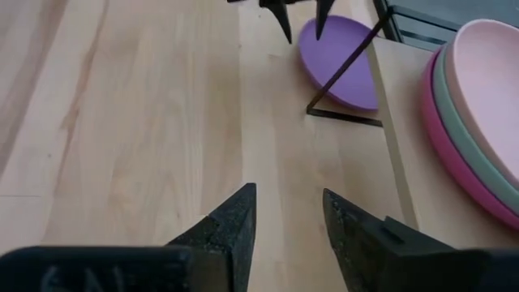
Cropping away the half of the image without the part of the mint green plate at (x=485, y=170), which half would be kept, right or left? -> right
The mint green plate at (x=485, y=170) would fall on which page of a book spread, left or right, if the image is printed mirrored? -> left
